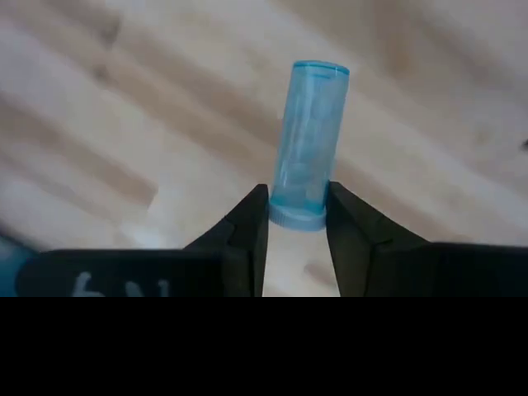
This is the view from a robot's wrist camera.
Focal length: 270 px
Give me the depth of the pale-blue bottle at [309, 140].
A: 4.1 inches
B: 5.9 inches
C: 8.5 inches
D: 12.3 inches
A
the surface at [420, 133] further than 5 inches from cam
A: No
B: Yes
B
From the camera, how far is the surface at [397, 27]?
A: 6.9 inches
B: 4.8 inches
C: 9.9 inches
C
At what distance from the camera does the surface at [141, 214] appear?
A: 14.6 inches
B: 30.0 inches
A
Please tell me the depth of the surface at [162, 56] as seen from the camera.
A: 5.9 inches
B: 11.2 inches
B
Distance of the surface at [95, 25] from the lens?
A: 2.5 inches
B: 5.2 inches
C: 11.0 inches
C
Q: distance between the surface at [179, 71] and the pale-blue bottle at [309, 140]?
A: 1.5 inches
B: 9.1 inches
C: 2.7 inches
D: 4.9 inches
B
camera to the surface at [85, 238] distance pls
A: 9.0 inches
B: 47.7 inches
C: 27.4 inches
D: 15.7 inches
D
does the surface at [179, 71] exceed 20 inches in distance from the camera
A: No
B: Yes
A
